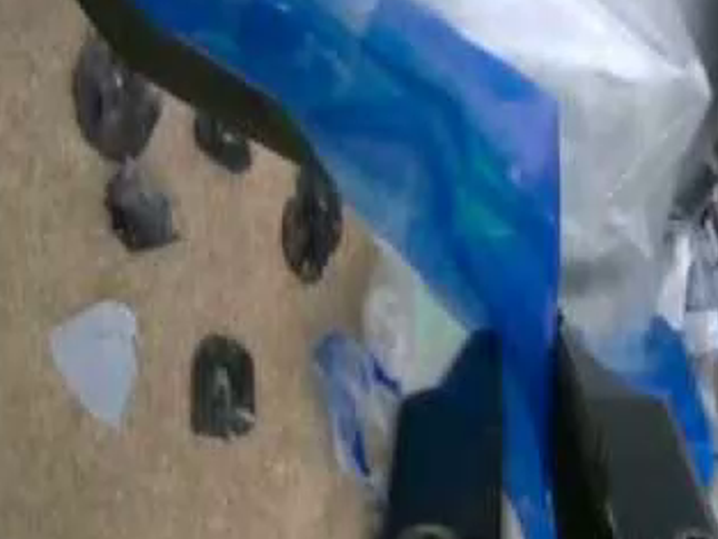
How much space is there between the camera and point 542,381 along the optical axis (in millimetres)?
122

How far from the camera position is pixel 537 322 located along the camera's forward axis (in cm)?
12.1

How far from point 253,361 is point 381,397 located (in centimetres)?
12.4

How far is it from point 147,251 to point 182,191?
0.149 feet

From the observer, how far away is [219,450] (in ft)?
1.823

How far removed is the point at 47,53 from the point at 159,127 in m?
0.079

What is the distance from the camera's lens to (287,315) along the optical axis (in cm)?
62.3

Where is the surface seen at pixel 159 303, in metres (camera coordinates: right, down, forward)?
(-0.133, 0.019, 0.533)

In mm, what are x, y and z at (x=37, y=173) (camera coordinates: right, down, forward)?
(-188, -41, 479)

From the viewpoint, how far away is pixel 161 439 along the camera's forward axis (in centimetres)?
52.0

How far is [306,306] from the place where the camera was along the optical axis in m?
0.641

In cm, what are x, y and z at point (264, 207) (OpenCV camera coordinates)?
(-7.2, -3.5, 61.8)

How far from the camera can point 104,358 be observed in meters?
0.497

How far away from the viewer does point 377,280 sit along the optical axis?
68.2 centimetres

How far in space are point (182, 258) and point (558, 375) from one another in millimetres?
458

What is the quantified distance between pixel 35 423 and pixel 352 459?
0.892 feet

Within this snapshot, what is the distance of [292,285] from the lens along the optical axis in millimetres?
631
